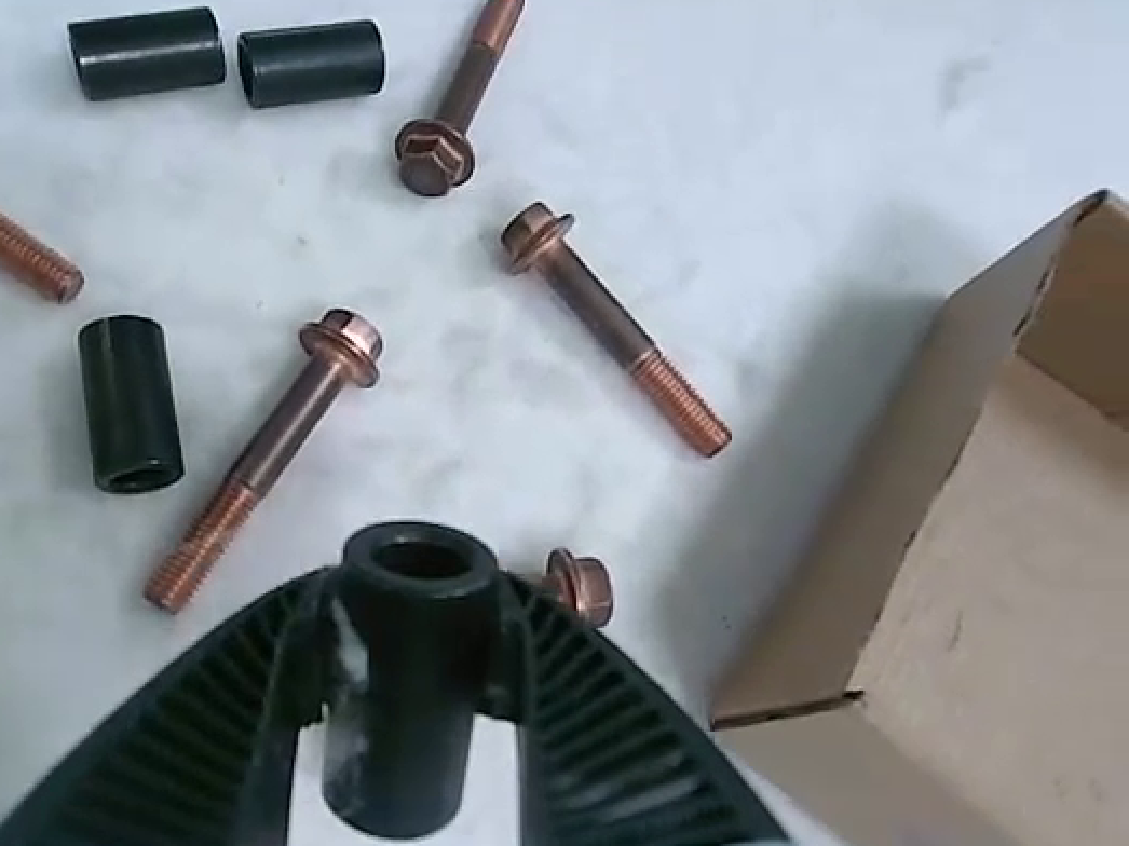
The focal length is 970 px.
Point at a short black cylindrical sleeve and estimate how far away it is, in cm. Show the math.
Position in the image: (411, 717)
Edges: (415, 838), (419, 523)
Apparent span = √((419 - 415)² + (838 - 523)²) = 315 px
True span ≈ 4.1 cm
Distance = focal length · true span / apparent span = 970 · 4.1 / 315 = 12.6 cm
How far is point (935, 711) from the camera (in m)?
0.219
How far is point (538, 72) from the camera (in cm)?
26.7
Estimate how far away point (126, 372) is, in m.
0.199
